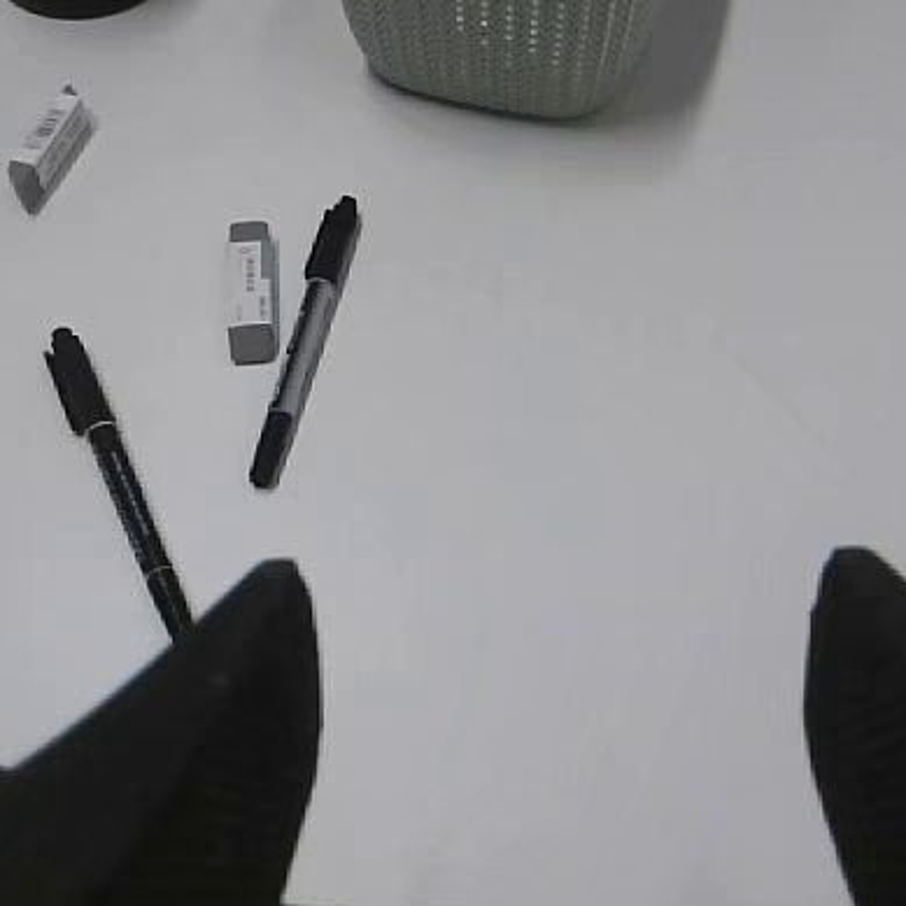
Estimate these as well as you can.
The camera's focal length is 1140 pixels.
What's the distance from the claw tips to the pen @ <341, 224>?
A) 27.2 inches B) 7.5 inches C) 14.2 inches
C
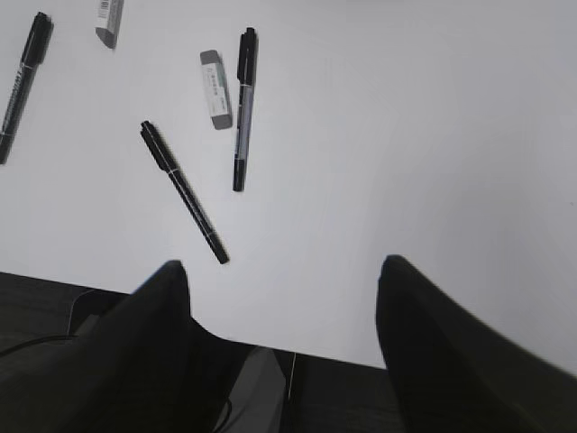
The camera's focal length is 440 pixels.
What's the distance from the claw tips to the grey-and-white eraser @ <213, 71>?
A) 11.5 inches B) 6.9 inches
A
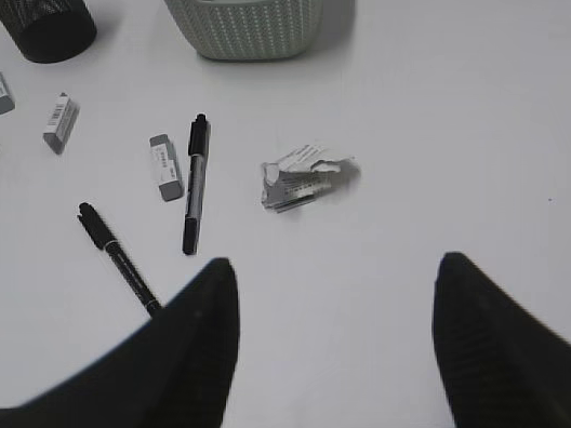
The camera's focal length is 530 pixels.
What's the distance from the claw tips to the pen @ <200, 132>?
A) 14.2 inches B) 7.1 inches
A
